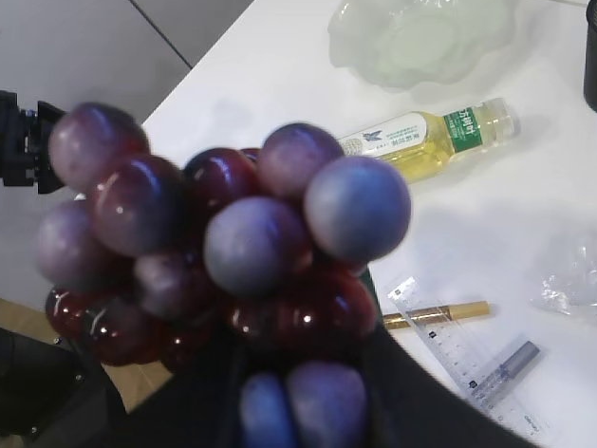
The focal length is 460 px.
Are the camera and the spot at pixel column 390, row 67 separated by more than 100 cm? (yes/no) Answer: No
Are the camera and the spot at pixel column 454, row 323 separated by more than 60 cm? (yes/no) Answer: No
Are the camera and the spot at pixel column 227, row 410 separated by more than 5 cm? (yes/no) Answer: Yes
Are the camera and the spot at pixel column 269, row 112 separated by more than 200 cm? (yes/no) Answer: No
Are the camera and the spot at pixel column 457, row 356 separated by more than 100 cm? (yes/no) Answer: No
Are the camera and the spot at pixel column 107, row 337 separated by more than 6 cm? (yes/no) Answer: Yes
